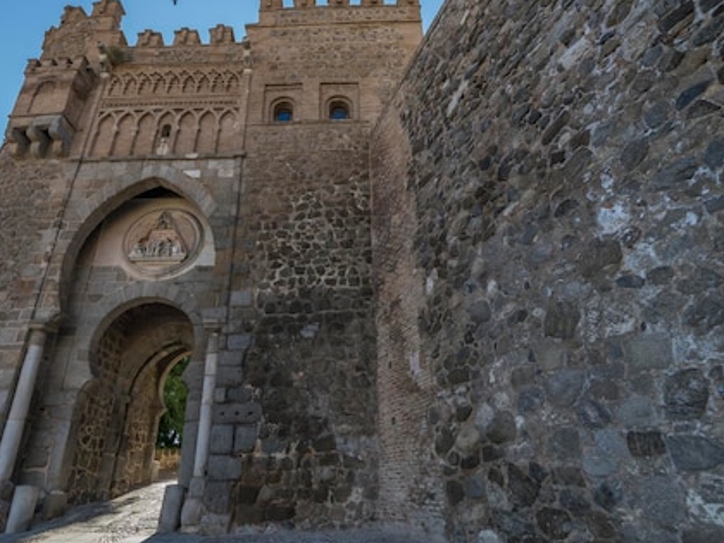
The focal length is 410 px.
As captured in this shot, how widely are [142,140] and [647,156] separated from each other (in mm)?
9203

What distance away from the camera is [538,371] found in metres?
3.53

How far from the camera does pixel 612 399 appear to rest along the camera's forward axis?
2952 millimetres

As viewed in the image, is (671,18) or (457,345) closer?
(671,18)

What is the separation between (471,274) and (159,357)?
7880 millimetres

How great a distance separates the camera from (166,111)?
9.24 meters

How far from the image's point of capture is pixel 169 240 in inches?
325

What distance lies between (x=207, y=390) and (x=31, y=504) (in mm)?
3231

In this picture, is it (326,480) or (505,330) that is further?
(326,480)

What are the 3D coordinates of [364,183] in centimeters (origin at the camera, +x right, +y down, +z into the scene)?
(-3, -168, 818)

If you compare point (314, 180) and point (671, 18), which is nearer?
point (671, 18)

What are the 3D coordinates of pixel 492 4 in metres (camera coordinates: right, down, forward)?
(1.45, -3.09, 5.26)

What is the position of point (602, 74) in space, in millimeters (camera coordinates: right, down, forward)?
(1830, -1517, 3616)

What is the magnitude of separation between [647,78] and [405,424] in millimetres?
4242

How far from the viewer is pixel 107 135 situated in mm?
8822

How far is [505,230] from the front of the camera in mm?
4288

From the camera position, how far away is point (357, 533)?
520cm

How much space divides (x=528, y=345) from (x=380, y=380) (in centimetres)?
309

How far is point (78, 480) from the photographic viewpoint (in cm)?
682

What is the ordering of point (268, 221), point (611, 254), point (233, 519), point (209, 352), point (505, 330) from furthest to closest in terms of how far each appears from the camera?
point (268, 221)
point (209, 352)
point (233, 519)
point (505, 330)
point (611, 254)

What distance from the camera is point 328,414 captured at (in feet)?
20.2

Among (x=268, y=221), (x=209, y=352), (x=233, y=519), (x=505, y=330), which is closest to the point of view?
(x=505, y=330)

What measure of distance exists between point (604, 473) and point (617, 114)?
256 cm
